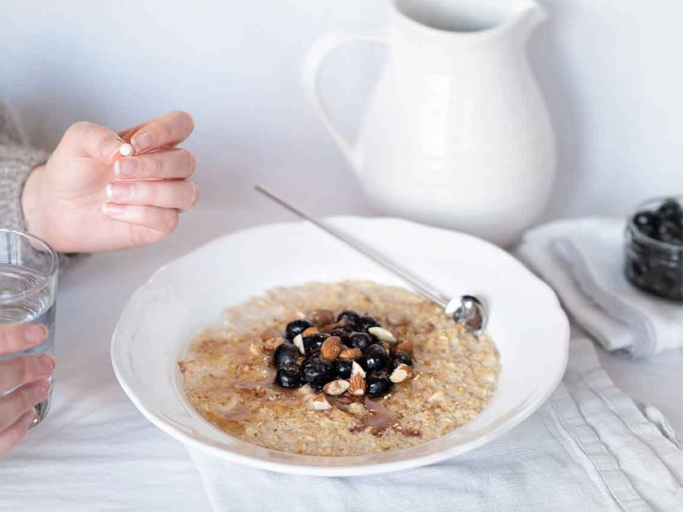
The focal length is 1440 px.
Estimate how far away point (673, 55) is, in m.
0.93
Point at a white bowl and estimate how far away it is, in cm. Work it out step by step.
Location: (330, 260)
Endpoints: (114, 335), (565, 322)
Size in the image = √((565 − 114)² + (335 − 322)²) = 451 px
True size ≈ 23.9 cm
Distance from the camera = focal length × true size / size in the image = 1440 × 23.9 / 451 = 76.3 cm
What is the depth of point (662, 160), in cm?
96.4
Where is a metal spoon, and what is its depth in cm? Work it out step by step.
Location: (451, 307)
Endpoints: (254, 187), (485, 324)
Size in the image = √((485 − 254)² + (324 − 187)²) = 269 px
True size ≈ 14.4 cm
Distance from the camera = focal length × true size / size in the image = 1440 × 14.4 / 269 = 77.1 cm
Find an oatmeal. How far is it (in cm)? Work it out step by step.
Location: (339, 371)
Endpoints: (181, 371), (498, 371)
Size in the image = 498 − 181 = 317 px
True size ≈ 15.8 cm
Distance from the camera = focal length × true size / size in the image = 1440 × 15.8 / 317 = 71.8 cm
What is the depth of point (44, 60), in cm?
93.2
